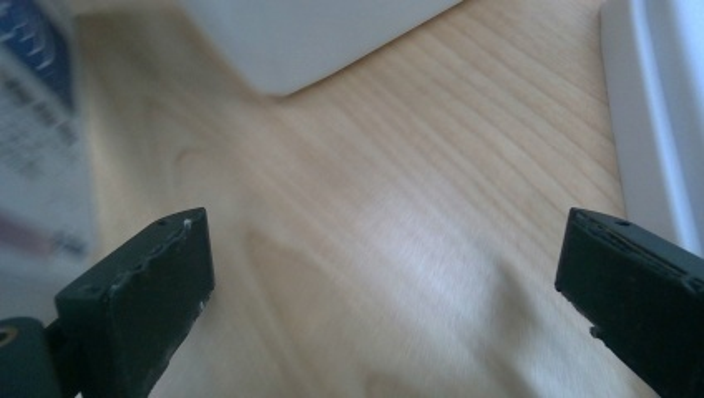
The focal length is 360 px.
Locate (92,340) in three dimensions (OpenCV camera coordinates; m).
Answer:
(-0.040, 0.022, 0.056)

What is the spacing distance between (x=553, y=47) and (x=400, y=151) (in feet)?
0.280

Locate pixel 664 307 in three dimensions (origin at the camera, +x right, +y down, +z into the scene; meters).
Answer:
(0.055, 0.019, 0.063)

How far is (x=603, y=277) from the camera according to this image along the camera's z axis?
7.5 cm

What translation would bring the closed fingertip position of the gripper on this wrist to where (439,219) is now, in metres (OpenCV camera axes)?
(0.021, 0.001, 0.010)

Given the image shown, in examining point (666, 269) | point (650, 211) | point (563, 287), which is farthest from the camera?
point (650, 211)

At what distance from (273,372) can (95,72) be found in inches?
5.64

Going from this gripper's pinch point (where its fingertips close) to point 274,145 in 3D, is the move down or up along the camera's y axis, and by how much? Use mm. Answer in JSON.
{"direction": "up", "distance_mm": 27}

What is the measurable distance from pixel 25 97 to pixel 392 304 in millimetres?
129

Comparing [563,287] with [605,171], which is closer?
[563,287]

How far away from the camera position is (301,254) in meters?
0.118

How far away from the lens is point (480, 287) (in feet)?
0.372

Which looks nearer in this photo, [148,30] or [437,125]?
[437,125]

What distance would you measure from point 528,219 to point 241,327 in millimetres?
100

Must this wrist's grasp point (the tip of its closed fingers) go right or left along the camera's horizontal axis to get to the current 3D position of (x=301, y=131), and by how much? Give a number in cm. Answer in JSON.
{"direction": "left", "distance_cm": 2.8}

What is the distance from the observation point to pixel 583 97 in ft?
0.468

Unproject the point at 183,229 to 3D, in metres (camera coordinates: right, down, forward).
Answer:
(-0.036, 0.007, 0.078)

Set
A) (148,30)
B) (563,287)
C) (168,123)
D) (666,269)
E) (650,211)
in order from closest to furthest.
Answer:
1. (666,269)
2. (563,287)
3. (650,211)
4. (168,123)
5. (148,30)

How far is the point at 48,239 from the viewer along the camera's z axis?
0.331 ft

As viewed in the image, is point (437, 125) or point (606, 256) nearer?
point (606, 256)

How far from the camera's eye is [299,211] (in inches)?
4.90

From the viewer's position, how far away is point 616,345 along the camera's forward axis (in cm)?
7.3

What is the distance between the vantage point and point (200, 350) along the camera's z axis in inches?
4.20

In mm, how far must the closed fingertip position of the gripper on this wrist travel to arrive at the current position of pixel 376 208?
13

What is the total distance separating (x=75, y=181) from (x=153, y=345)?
0.283 feet

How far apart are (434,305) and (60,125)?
139mm

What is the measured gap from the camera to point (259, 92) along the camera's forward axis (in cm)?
14.6
